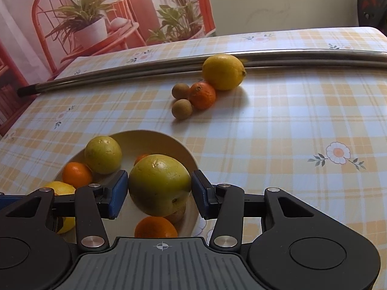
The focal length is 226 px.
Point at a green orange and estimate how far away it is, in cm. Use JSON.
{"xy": [159, 185], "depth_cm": 13.0}
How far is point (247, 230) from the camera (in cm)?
17.5
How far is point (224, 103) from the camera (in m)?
0.309
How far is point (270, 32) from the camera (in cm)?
43.1
